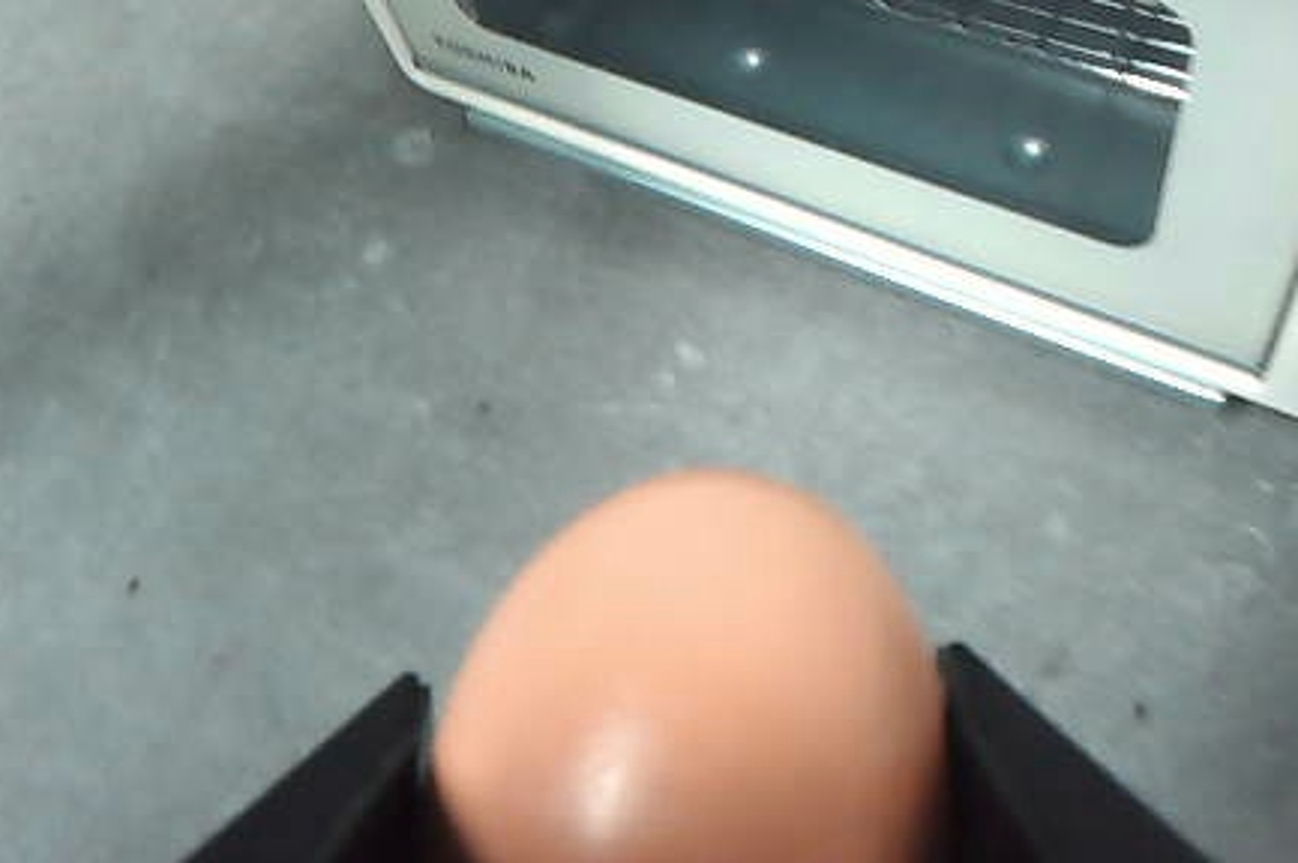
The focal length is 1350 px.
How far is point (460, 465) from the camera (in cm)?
42.8
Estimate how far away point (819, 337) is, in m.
0.428
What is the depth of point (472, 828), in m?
0.095
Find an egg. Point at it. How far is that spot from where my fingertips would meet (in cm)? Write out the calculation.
Where the fingertips would meet: pixel (685, 703), depth ≈ 12.3 cm
Egg: pixel (687, 834), depth ≈ 8.8 cm
Ahead = object depth - fingertip depth = 8.8 - 12.3 = -3.5 cm
Right of the fingertips ≈ 0.0 cm
Down from the fingertips ≈ 0.0 cm
Total distance = √(ahead² + right² + down²) = √((-3.5)² + 0.0² + 0.0²) = 3.5 cm
